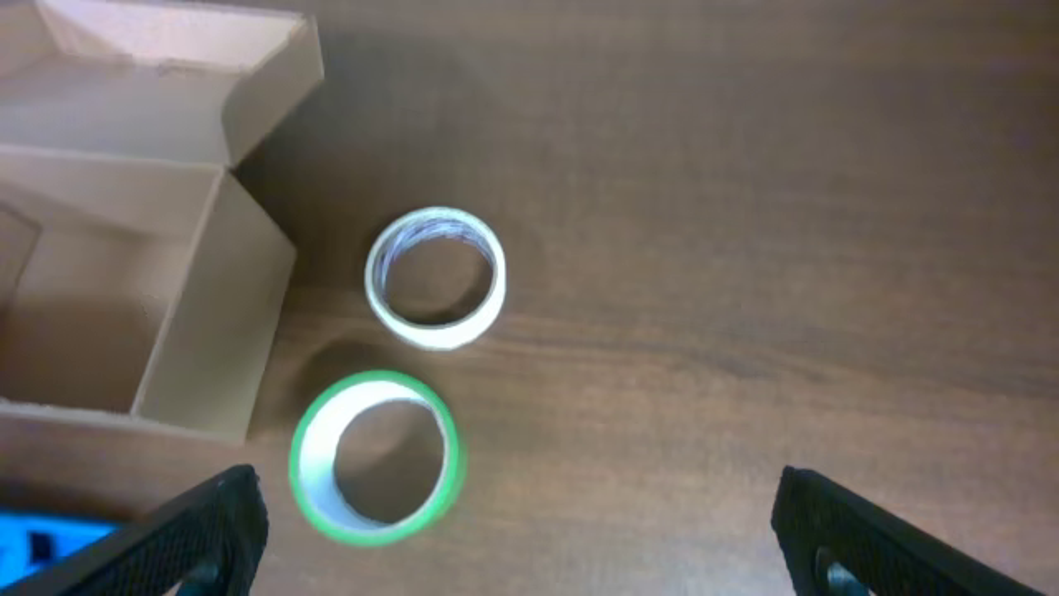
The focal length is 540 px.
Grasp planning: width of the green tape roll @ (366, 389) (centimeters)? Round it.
~9 centimeters
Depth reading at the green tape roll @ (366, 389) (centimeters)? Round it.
~31 centimeters
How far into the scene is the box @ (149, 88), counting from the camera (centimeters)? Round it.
~35 centimeters
